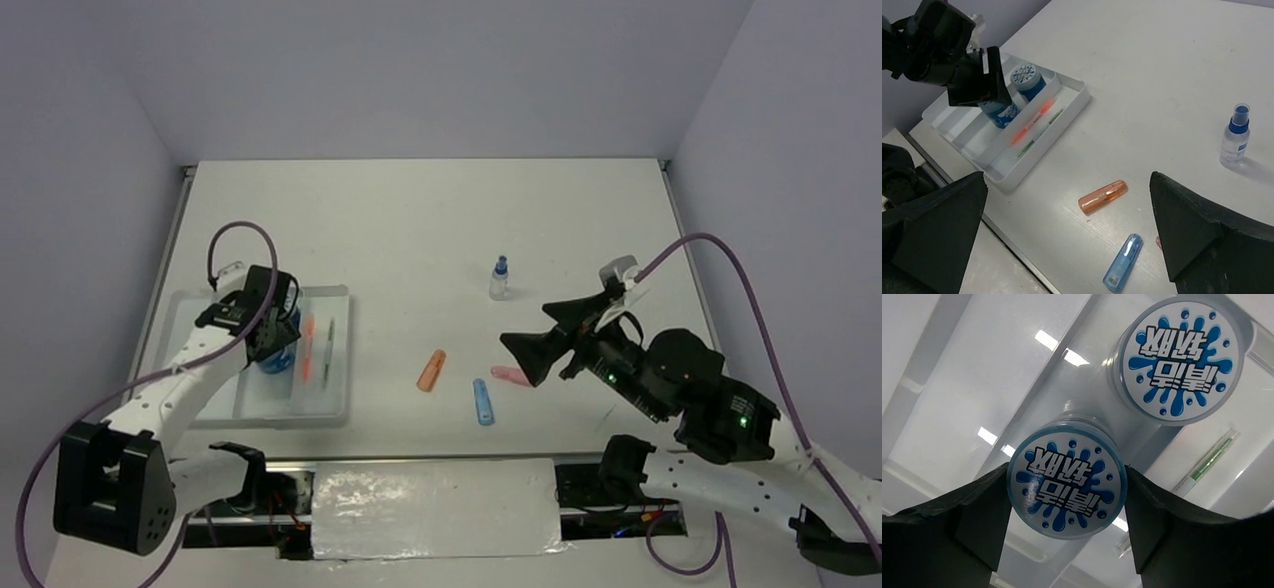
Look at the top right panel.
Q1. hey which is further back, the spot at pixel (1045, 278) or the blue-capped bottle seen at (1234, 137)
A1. the spot at pixel (1045, 278)

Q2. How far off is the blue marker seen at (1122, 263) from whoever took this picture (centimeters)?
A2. roughly 40.6 cm

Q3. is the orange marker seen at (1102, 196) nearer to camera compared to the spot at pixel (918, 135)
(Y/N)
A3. Y

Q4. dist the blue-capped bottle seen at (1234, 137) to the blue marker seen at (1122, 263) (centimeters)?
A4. roughly 23.2 cm

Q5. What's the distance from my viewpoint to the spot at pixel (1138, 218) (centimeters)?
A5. roughly 44.5 cm

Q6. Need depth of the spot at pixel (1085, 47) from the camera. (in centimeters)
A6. roughly 70.9 cm

